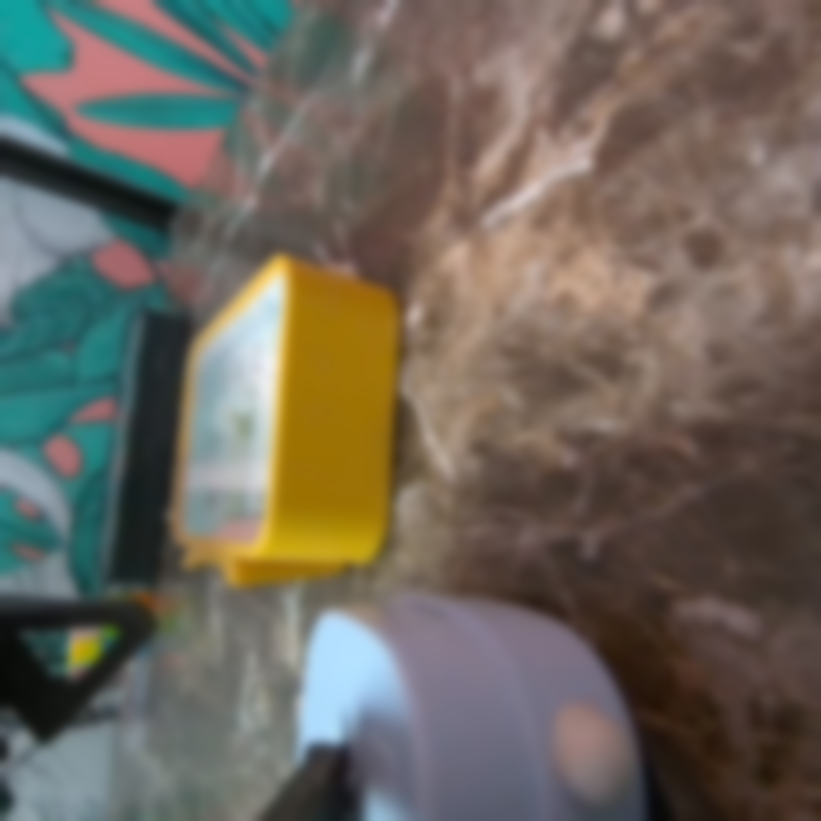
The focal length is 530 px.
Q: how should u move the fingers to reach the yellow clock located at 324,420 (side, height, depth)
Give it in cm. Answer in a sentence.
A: Go 5.4 cm left, 2.2 cm up and 9.9 cm forward.
